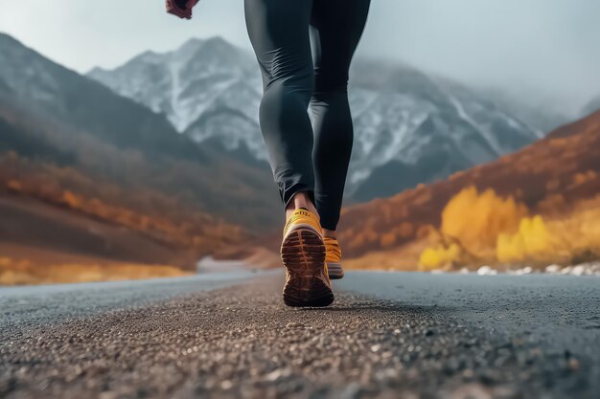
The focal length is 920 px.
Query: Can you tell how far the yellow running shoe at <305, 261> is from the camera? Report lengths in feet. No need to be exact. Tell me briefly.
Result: Roughly 6 ft from the viewpoint.
